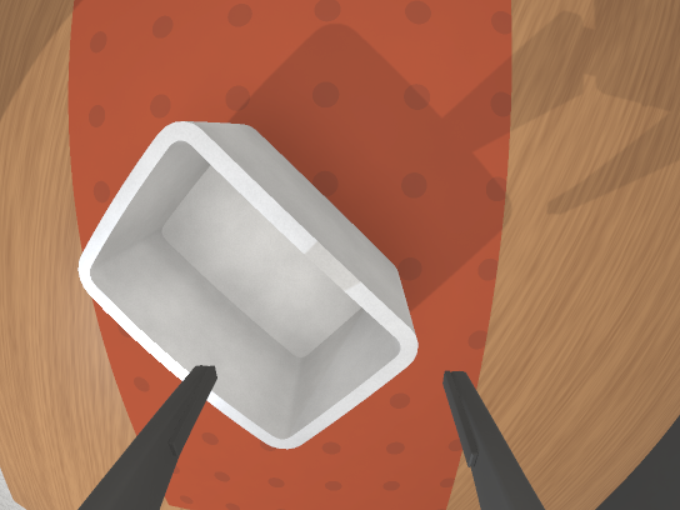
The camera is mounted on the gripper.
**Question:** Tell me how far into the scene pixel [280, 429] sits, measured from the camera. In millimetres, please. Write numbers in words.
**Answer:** one hundred seventy millimetres

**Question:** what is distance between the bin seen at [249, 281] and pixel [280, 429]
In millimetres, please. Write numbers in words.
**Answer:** eighty-seven millimetres

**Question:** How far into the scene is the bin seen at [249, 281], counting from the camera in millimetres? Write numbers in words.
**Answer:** two hundred nineteen millimetres

